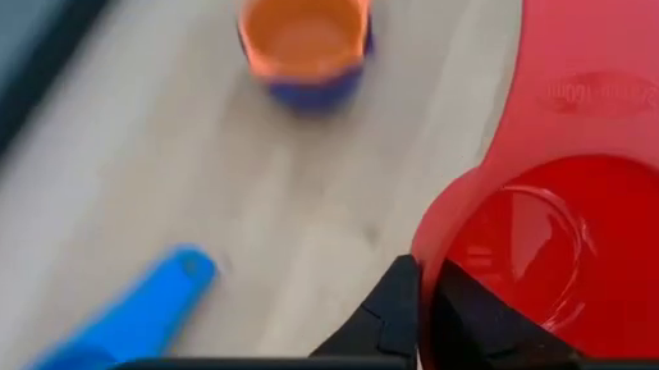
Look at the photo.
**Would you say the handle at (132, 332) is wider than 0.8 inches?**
yes

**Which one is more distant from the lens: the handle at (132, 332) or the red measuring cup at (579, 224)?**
handle

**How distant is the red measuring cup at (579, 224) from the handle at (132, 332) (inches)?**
9.6

